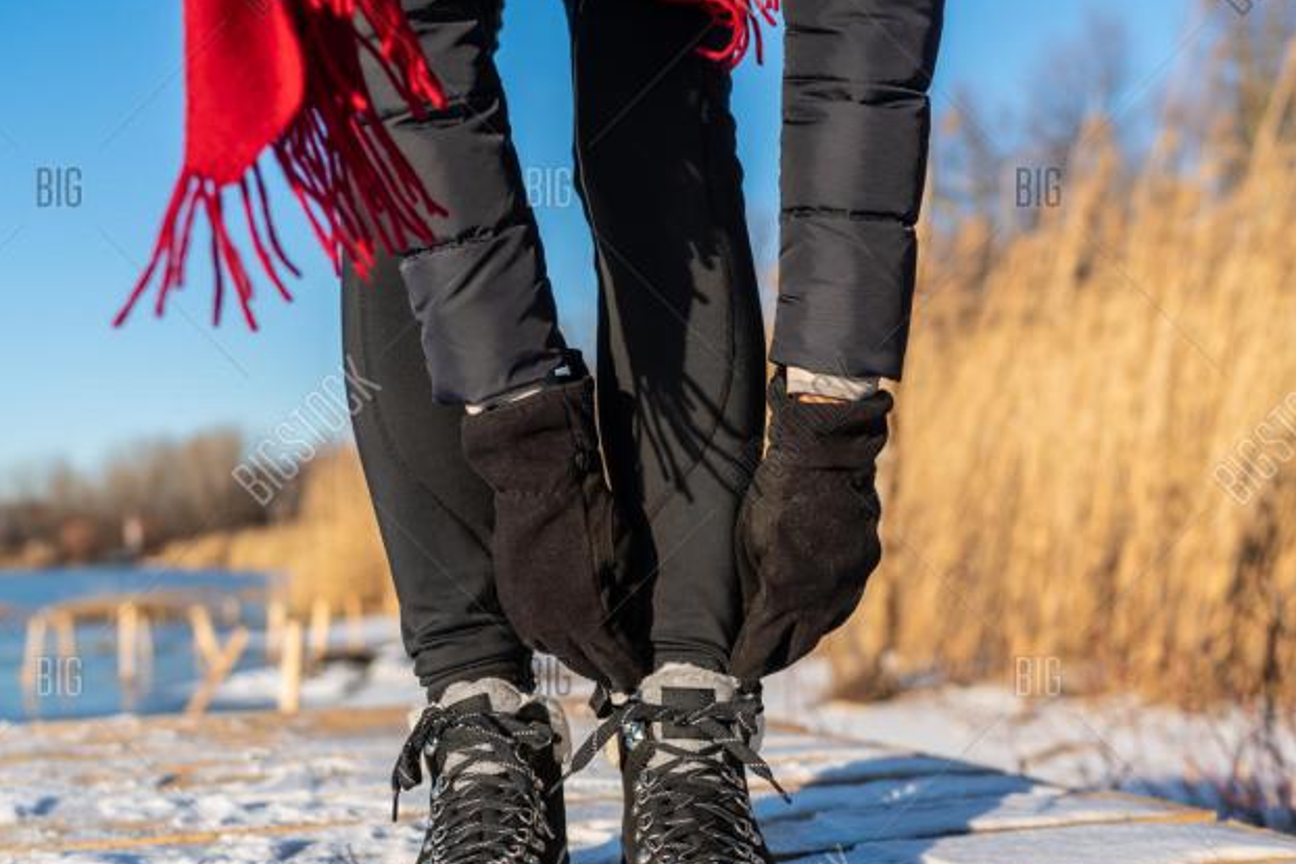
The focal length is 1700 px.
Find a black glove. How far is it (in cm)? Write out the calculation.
Location: (558, 535)
Edges: (520, 401), (608, 685)
Span in pixels = sqrt((608 - 520)**2 + (685 - 401)**2) = 297 px
True span ~ 17.7 cm
Distance = focal length * true span / span in pixels = 1700 * 17.7 / 297 = 101.3 cm
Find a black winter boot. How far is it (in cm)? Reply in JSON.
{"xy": [696, 819], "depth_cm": 102.5}
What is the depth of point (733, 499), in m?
1.06
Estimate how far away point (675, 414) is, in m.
1.06
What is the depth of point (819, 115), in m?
1.01
